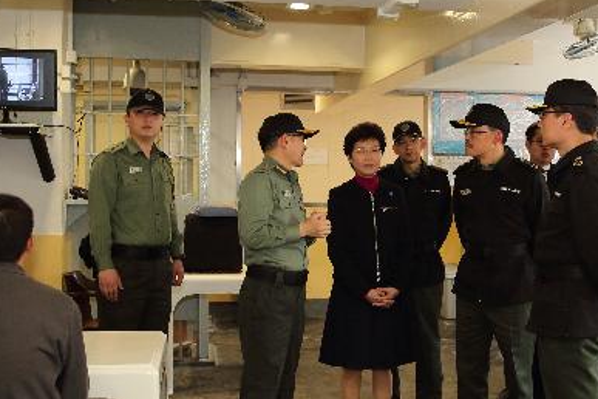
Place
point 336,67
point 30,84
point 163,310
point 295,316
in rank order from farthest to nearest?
point 336,67
point 30,84
point 163,310
point 295,316

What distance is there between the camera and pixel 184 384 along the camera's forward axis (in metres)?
5.36

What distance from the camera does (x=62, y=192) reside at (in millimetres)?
6002

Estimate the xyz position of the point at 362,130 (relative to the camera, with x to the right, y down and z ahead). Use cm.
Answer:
(31, -33, 375)

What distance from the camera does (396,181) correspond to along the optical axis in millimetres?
4333

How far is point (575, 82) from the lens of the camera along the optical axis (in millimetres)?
2875

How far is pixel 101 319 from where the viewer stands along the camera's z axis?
161 inches

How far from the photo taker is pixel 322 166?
8.81 meters

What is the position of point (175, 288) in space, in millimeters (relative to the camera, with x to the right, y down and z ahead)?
(-720, 521, 4741)

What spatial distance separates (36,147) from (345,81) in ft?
13.6

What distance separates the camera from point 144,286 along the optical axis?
4.01m

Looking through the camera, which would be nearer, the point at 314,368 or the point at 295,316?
the point at 295,316

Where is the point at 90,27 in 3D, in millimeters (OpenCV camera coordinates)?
(-1633, -1360, 6345)

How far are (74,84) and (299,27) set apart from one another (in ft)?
7.50

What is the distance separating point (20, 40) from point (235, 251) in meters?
2.22

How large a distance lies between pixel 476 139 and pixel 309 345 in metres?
3.48

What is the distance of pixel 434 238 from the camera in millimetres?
4301

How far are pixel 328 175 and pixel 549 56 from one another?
275 centimetres

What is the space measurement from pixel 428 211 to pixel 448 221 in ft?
0.70

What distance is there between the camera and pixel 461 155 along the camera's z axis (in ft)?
28.4

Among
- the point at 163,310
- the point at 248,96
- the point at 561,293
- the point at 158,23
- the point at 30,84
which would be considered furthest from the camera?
the point at 248,96

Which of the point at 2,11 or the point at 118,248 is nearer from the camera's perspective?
the point at 118,248

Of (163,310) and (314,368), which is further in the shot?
(314,368)
